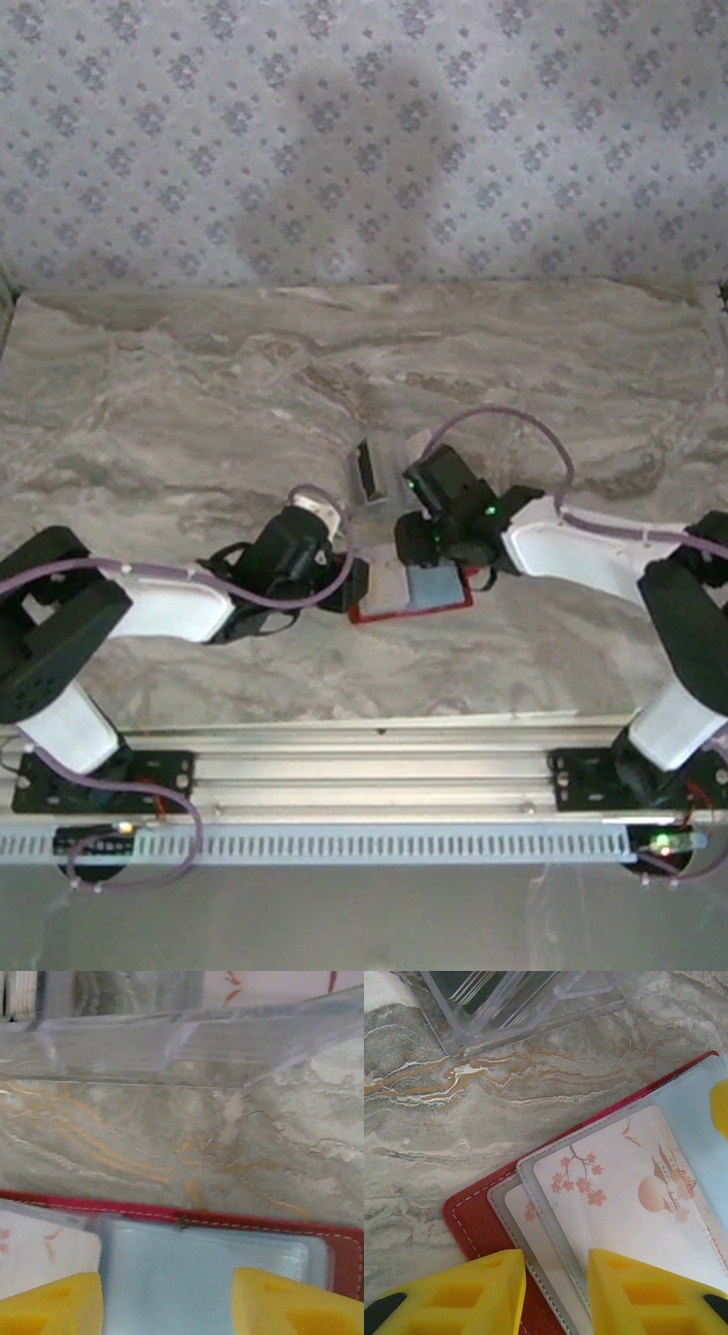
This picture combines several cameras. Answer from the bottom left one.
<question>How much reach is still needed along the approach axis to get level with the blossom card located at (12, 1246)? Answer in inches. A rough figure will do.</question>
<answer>1 inch</answer>
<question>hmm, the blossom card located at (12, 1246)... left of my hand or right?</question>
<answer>Left</answer>
